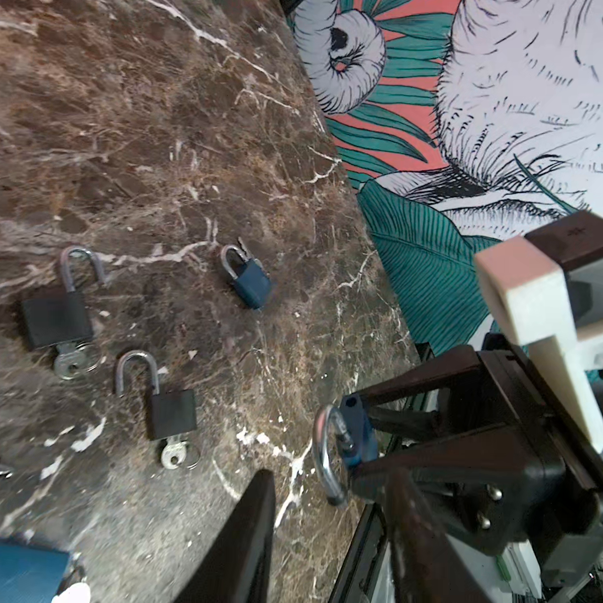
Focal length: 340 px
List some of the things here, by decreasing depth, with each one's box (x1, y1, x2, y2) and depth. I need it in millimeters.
1. black padlock: [115, 350, 197, 441]; 235 mm
2. black padlock: [21, 245, 106, 350]; 196 mm

